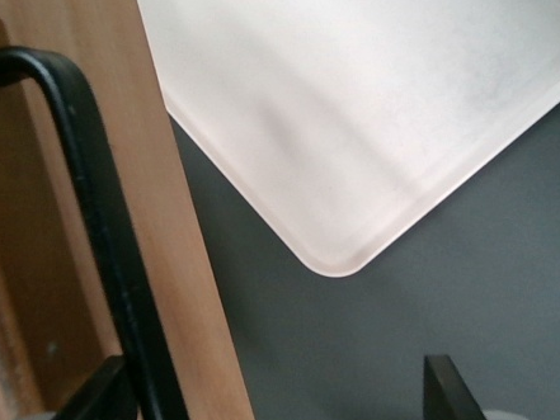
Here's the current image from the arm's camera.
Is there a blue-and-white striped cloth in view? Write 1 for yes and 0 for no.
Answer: 0
